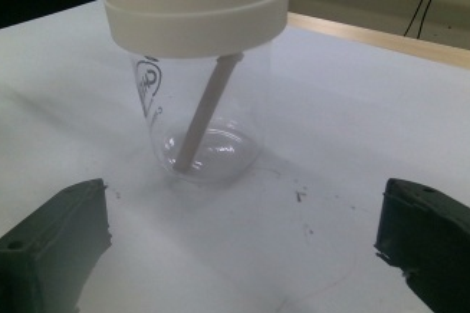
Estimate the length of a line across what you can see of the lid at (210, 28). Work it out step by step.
True size ≈ 7.1 cm
Edge pixels: (111, 28), (282, 28)
Size in the image = 282 - 111 = 171 px
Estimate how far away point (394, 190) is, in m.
0.087
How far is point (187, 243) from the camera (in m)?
0.162
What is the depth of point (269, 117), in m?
0.240
